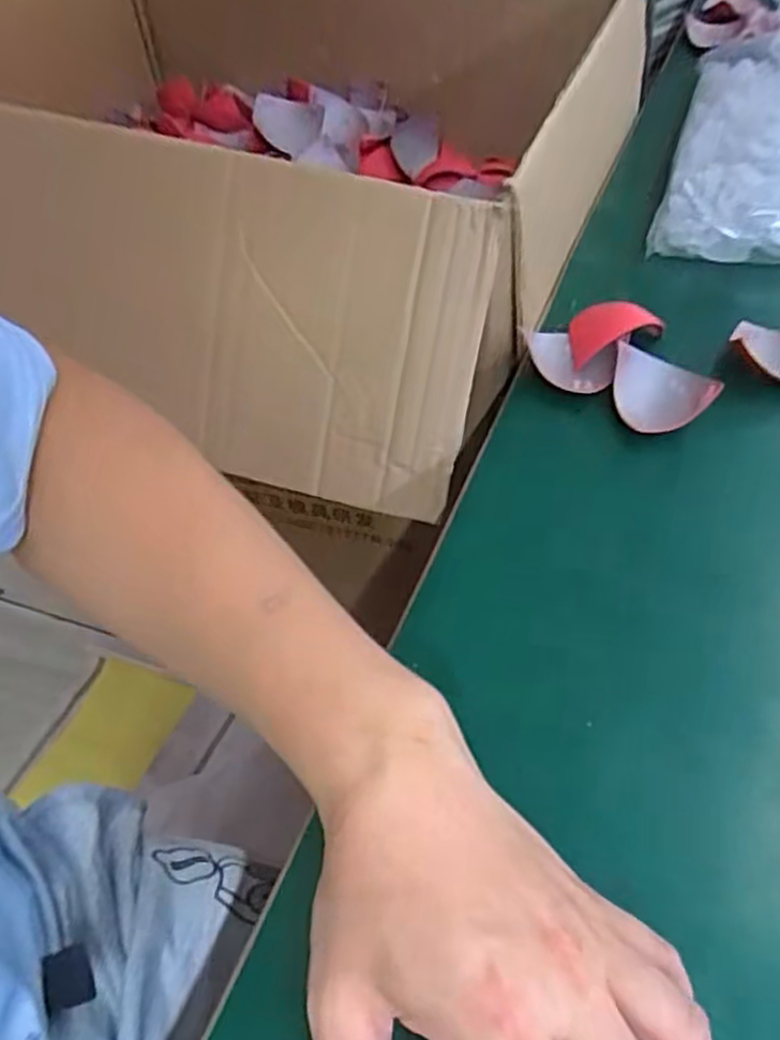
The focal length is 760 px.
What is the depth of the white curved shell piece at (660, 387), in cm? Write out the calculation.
Endpoints: (616, 347), (721, 391)
Actual size: about 6.5 cm
Apparent size = sqrt((721 - 616)^2 + (391 - 347)^2) = 114 px
Depth = focal length * actual size / apparent size = 760 * 6.5 / 114 = 43.3 cm
